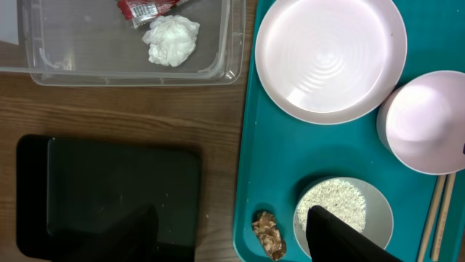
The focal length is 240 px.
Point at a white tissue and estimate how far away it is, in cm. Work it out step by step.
Position in the image: (171, 36)
Edges: (144, 34), (195, 45)
Size in pixels = sqrt((195 - 144)^2 + (45 - 34)^2) = 52 px
True size: about 7.0 cm
Distance = focal length * true size / size in pixels = 240 * 7.0 / 52 = 32.3 cm
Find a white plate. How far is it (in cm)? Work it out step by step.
Position in the image: (331, 46)
Edges: (256, 62), (404, 62)
Size in pixels = 404 - 256 = 148 px
True size: about 18.6 cm
Distance = focal length * true size / size in pixels = 240 * 18.6 / 148 = 30.2 cm
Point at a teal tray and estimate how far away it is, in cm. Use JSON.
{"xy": [296, 151], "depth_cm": 33.6}
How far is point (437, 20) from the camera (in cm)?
30.0
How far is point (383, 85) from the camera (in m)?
0.306
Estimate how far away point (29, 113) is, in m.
0.372
